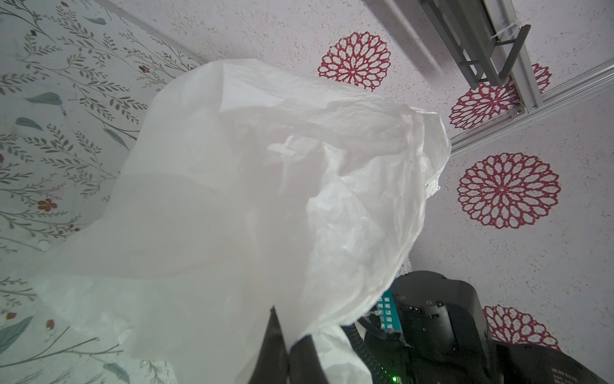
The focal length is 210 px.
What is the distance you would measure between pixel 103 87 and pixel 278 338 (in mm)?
411

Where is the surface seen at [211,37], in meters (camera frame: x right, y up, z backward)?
(-0.158, 0.293, -0.441)

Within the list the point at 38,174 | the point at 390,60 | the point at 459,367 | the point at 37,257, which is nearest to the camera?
the point at 459,367

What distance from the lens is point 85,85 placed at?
0.303 meters

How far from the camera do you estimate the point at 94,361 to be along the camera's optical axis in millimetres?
220

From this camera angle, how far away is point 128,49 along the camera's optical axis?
1.186ft

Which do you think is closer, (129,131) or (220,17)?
(129,131)

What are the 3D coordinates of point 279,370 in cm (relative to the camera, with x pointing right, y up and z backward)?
(-0.2, -4.8, -6.1)

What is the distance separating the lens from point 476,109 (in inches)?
24.03

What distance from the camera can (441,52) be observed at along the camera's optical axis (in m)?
0.476

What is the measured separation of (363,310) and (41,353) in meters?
0.303

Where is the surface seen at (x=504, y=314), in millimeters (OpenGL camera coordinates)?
(548, -293, -543)

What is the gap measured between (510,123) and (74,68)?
3.216 feet

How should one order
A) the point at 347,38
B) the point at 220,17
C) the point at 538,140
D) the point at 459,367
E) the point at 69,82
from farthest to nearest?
the point at 538,140, the point at 347,38, the point at 220,17, the point at 69,82, the point at 459,367

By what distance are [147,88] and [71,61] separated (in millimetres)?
91

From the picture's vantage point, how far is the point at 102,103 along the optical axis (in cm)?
30.9

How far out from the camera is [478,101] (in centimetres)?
58.4

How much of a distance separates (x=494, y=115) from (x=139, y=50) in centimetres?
89.9

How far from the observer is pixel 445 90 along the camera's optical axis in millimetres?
558

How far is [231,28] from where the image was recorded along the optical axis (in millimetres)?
429

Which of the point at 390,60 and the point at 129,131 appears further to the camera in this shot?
the point at 390,60

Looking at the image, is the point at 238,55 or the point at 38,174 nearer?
the point at 38,174

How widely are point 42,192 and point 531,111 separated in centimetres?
99.7
